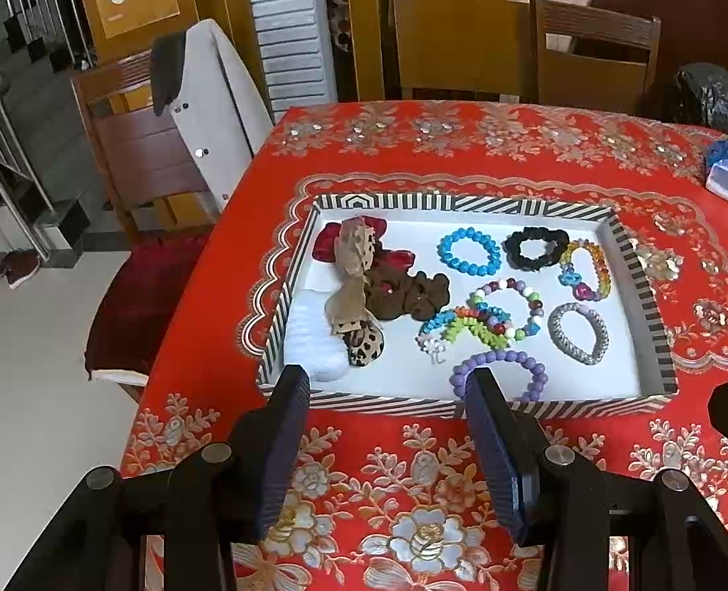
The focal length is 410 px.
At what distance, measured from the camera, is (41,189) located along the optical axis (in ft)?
5.173

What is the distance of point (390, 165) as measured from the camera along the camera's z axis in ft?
1.701

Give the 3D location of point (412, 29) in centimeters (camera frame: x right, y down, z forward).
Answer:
(11.8, -69.1, 88.7)

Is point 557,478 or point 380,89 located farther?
point 380,89

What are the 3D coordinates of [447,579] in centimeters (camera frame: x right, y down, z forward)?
(5.3, 18.9, 21.7)

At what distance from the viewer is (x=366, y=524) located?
0.249m

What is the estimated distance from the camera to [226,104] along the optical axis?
0.801 meters

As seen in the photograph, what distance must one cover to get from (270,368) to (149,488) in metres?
0.238

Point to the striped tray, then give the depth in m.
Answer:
(650, 305), 0.298 m

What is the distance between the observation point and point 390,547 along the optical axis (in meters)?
0.237

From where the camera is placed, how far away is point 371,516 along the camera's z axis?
0.253 meters

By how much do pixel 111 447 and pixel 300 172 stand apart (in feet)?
3.671

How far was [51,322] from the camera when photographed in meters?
1.427

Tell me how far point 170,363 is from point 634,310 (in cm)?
43.9

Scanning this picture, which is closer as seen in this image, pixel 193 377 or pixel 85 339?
pixel 193 377

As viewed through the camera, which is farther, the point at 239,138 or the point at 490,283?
the point at 239,138

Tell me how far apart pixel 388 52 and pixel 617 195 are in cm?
83.0

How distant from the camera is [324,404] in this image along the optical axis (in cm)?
29.5
